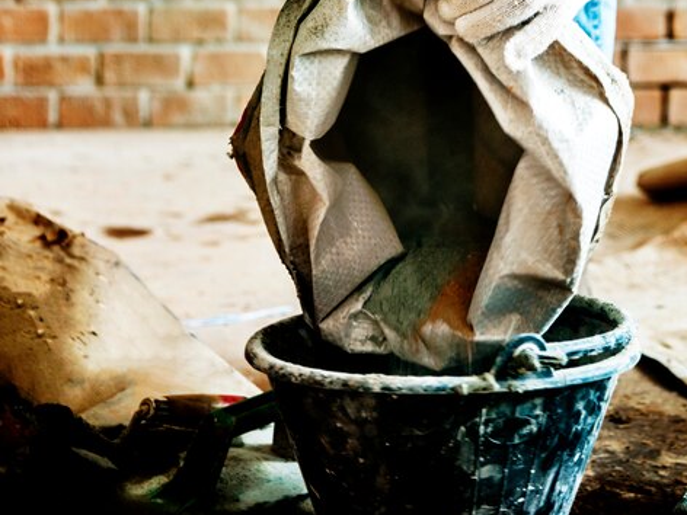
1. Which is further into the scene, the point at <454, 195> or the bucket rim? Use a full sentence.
Between the point at <454, 195> and the bucket rim, the one lying at greater depth is the point at <454, 195>.
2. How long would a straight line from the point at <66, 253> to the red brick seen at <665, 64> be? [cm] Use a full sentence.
Measured in 3D, the distance from the point at <66, 253> to the red brick seen at <665, 64> is 228 cm.
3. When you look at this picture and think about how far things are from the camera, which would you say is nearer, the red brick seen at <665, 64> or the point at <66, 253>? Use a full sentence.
Between the point at <66, 253> and the red brick seen at <665, 64>, the nearer to the camera turns out to be the point at <66, 253>.
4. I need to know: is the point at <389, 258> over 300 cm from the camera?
no
